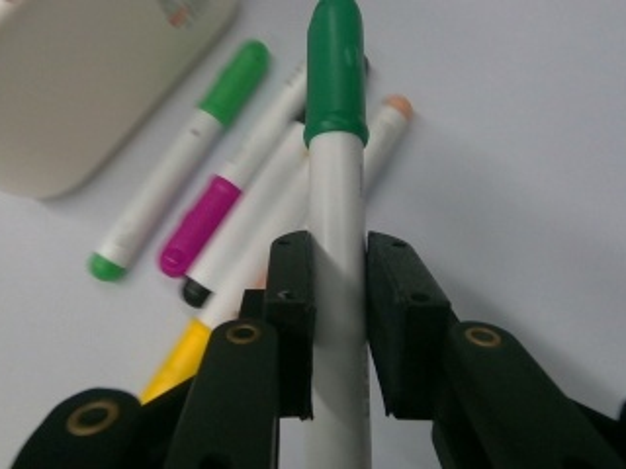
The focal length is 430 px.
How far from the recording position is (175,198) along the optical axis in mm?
199

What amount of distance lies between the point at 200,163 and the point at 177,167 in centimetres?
1.4

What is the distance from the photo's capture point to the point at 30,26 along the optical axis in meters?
0.14

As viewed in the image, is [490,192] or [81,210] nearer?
[490,192]

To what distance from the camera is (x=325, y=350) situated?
87mm

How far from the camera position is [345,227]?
0.10 meters

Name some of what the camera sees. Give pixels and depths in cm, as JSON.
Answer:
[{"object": "dark green-capped marker", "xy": [335, 196], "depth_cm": 10.0}]

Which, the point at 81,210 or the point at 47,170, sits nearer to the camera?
the point at 47,170

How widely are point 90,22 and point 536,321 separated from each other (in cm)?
20.2

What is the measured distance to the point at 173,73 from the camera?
0.21 meters

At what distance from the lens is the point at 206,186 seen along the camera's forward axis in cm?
18.5

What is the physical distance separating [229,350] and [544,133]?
172 mm

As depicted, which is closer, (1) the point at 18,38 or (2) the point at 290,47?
(1) the point at 18,38

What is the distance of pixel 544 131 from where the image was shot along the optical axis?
0.18 m

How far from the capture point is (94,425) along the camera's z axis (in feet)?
0.17

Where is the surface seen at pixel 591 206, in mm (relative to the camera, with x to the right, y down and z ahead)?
(108, -11, 169)

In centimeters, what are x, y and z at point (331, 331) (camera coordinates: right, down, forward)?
(0.4, 2.0, 8.8)

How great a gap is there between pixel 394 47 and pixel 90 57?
0.452ft
